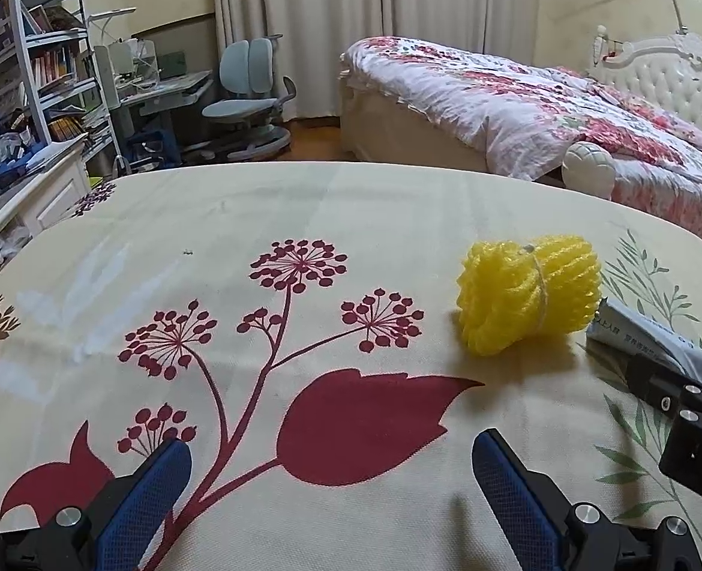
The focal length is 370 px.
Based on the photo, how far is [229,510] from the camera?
10.5 cm

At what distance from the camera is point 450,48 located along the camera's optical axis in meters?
1.668

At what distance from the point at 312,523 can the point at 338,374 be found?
64 mm

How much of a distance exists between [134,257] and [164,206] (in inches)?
3.13

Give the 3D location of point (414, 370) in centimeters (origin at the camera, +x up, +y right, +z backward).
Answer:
(-3.5, 2.7, -15.3)

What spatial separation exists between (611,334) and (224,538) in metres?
0.187

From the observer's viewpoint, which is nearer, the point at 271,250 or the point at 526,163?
the point at 271,250

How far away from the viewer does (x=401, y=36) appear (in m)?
2.243

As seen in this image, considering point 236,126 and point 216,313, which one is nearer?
point 216,313

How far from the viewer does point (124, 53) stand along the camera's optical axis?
1.449 m

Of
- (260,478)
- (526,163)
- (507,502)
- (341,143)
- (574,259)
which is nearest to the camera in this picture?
(507,502)

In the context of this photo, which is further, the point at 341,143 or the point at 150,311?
the point at 341,143

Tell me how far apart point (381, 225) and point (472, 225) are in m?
0.064

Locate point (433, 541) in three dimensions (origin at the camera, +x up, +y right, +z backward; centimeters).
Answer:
(-8.2, 2.9, -9.7)

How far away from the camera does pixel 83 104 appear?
3.960 feet

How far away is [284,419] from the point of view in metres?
0.135

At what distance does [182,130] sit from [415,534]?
2777mm

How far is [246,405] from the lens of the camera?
0.140 meters

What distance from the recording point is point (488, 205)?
273 mm

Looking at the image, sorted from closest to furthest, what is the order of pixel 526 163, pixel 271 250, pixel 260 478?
pixel 260 478 < pixel 271 250 < pixel 526 163

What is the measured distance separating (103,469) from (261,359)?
8.7 cm

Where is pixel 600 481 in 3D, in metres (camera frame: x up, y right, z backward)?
(-0.072, 0.102, -0.106)

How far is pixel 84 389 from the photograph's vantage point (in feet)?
0.465
